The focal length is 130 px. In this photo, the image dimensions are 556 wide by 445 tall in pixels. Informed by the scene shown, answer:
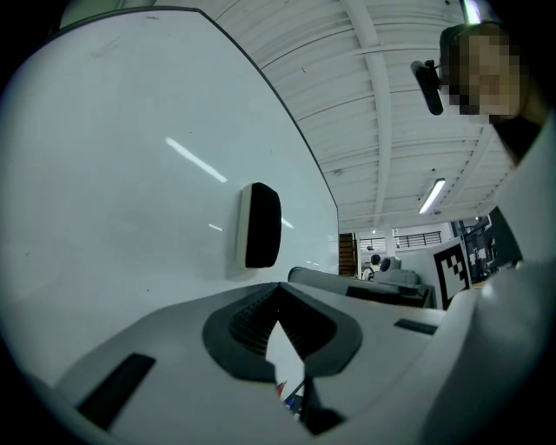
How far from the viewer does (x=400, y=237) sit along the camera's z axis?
379.1cm

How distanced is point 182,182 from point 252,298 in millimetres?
127

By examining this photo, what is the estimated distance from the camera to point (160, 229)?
0.306ft

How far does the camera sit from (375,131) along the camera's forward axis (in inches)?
50.90

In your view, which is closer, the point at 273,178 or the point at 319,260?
the point at 273,178

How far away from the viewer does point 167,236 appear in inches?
3.85

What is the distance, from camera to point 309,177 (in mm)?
450

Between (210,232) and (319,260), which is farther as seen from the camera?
(319,260)

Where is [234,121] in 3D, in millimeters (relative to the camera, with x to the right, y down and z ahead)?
(-71, -164, 176)

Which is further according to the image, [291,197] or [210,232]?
[291,197]

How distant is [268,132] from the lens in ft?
0.837

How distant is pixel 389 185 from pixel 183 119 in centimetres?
313.0

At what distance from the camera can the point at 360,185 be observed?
2.369 metres

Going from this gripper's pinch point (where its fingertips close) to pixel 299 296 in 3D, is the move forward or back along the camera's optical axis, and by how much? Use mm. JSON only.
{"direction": "back", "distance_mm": 30}

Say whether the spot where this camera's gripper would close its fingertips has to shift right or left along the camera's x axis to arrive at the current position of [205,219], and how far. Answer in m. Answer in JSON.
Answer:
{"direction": "left", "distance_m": 0.088}

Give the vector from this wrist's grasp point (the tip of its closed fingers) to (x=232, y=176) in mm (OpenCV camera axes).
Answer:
(-71, -117, 58)

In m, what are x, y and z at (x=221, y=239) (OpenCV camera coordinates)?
(-0.068, 0.020, 0.146)

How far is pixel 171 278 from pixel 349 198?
10.919ft

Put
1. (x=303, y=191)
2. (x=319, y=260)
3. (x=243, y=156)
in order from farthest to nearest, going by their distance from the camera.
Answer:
(x=319, y=260)
(x=303, y=191)
(x=243, y=156)

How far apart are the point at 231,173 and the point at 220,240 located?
9.1 cm

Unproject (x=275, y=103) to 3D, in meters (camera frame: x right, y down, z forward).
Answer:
(-0.008, -0.338, 0.298)

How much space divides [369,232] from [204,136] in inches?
209.48

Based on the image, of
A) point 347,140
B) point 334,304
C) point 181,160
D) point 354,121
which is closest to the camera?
point 334,304

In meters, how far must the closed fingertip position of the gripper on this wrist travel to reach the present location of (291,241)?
0.179

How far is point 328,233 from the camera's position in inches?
24.12

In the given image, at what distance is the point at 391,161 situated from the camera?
1606mm

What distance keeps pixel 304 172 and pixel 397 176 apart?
8.685ft
